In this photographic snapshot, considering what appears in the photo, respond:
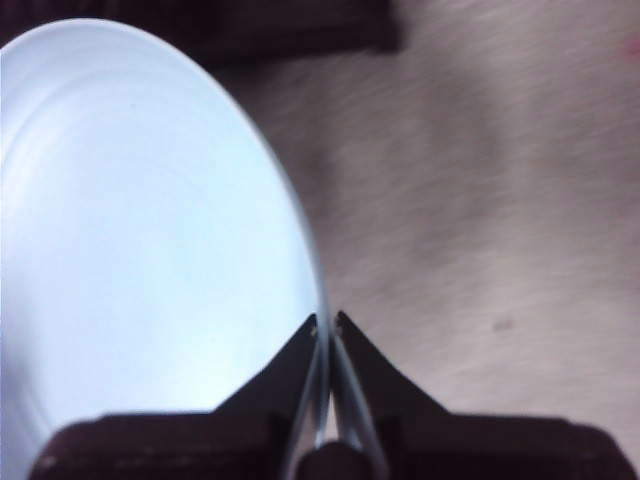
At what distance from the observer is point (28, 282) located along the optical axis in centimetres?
20.8

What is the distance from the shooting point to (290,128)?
0.264 m

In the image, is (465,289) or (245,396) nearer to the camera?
(245,396)

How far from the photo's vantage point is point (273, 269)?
0.517ft

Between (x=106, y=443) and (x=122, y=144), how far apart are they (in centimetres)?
15.2

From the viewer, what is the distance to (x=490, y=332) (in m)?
0.220

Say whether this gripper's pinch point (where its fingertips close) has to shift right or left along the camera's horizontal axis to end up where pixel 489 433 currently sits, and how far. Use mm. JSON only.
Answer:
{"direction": "right", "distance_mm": 20}

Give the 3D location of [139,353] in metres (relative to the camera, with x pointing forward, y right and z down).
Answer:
(0.187, -0.078, 0.048)

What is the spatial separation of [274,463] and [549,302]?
0.185 m

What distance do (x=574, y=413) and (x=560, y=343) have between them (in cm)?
3.2

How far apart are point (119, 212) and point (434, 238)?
0.484 feet

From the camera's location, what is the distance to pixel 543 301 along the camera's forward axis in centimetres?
21.1

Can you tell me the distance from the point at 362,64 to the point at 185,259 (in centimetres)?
14.5

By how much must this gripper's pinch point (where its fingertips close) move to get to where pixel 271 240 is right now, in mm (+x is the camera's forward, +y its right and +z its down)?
(24, -20, -25)

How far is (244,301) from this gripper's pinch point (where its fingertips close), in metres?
0.043

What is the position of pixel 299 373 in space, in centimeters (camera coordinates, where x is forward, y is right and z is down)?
(9.4, -0.6, 2.8)

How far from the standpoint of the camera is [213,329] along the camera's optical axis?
17.1cm

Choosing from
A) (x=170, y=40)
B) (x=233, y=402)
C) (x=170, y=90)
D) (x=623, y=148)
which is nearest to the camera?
(x=233, y=402)

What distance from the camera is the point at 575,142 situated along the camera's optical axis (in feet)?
0.674

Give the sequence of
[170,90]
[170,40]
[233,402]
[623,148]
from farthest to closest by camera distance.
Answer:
[170,40] → [623,148] → [170,90] → [233,402]

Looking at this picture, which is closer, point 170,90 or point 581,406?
point 170,90

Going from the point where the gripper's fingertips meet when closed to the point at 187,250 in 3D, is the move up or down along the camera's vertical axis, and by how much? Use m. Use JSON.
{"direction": "up", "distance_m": 0.021}

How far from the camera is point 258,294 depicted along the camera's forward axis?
0.529 ft

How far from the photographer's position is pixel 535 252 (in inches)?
8.37

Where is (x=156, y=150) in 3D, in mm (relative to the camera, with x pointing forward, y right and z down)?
(174, -66, -34)

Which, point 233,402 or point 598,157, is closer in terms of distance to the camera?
point 233,402
